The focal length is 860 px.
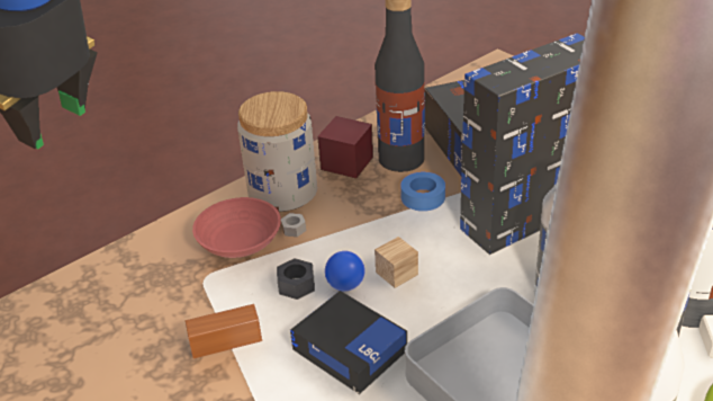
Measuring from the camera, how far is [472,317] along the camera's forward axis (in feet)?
2.816

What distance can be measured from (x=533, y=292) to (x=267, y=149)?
1.100ft

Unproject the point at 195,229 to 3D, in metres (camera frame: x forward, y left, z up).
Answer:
(0.976, 0.180, -0.032)

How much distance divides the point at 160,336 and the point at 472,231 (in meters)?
0.355

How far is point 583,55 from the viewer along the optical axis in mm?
378

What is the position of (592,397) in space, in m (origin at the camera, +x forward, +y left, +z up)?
(0.460, -0.127, -0.106)

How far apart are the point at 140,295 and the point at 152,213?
3.746ft

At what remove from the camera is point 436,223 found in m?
1.004

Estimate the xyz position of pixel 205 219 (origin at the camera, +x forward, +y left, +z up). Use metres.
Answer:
(1.000, 0.173, -0.021)

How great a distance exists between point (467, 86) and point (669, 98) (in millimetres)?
536

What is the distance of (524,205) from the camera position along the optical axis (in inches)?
37.10

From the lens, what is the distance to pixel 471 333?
33.80 inches

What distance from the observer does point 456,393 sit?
2.625 ft

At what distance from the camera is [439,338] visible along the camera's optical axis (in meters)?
0.838

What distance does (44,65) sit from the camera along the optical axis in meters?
0.593

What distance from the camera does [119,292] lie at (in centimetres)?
94.3

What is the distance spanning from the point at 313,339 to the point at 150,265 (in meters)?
0.247
